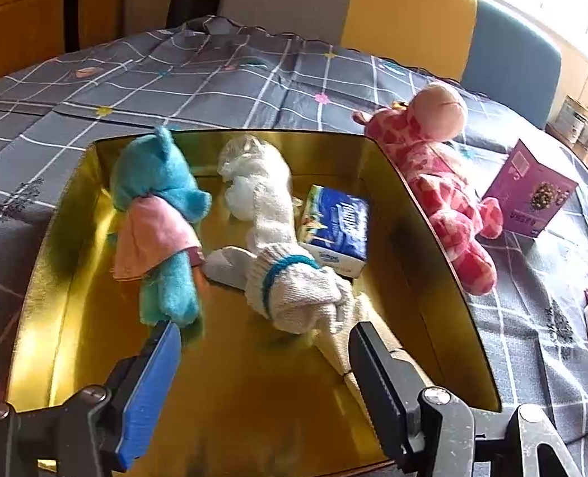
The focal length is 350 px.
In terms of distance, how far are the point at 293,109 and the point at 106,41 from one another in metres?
0.995

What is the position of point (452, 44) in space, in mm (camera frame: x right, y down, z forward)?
(475, -560, 814)

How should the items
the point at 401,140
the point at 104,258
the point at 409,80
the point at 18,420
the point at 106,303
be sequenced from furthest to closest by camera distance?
the point at 409,80 > the point at 401,140 > the point at 104,258 > the point at 106,303 > the point at 18,420

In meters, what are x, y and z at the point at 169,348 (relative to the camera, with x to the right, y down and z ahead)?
(-0.039, 0.036, 0.102)

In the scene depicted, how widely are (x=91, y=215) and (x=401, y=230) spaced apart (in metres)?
0.272

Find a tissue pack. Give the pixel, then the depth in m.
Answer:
(338, 231), 0.259 m

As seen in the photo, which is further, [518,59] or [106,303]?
[518,59]

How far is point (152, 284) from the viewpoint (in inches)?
8.17

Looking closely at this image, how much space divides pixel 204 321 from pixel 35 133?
37.5 centimetres

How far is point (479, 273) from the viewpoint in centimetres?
27.6

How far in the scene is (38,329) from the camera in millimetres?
164

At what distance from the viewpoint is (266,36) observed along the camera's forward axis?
0.790 meters

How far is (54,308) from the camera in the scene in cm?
19.1

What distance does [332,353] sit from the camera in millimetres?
203

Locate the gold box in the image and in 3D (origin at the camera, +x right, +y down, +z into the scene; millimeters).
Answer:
(428, 237), at (102, -1, 248)

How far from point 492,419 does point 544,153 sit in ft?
1.463

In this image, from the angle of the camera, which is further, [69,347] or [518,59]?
[518,59]

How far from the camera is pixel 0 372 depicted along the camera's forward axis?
161mm

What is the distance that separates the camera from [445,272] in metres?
0.227
